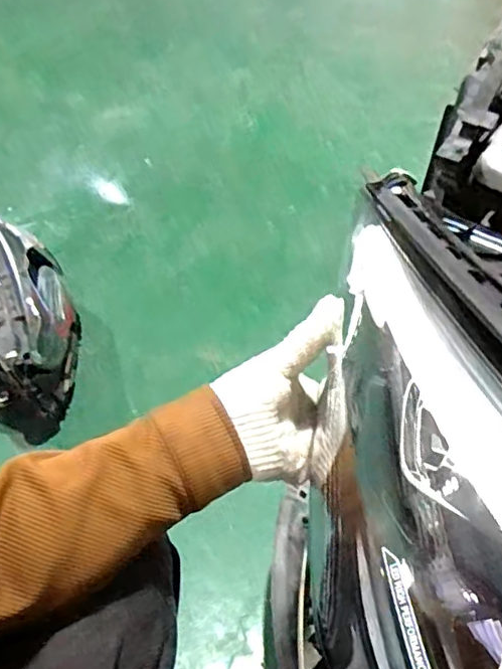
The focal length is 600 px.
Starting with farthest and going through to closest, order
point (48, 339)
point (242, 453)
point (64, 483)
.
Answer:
1. point (48, 339)
2. point (242, 453)
3. point (64, 483)

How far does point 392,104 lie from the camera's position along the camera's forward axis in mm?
2340

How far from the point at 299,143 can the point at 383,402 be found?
69.38 inches

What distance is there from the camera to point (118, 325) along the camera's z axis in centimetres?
143.9

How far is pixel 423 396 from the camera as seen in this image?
1.359 feet

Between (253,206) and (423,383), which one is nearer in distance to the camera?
(423,383)

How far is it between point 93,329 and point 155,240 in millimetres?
387

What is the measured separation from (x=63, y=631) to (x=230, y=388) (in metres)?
0.221

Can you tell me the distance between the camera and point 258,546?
999 mm

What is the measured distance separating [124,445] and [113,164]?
1.575m

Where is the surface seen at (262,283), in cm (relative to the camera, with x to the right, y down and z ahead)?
(3.0, -11.6, 153.8)

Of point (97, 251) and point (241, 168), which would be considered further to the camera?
point (241, 168)

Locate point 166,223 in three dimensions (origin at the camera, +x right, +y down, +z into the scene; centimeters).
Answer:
(-22.3, -28.2, 172.0)

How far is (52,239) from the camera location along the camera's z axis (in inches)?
66.19

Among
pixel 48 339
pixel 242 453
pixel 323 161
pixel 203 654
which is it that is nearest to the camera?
pixel 242 453

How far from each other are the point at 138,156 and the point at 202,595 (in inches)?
55.40

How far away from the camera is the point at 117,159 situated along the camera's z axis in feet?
6.358

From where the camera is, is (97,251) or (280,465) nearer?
(280,465)

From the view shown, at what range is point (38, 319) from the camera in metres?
1.218

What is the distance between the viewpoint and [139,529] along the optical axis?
1.398ft

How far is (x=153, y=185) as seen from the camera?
185.2 cm

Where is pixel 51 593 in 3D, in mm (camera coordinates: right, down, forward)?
(-138, 178, 396)

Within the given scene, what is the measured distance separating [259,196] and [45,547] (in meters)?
1.472
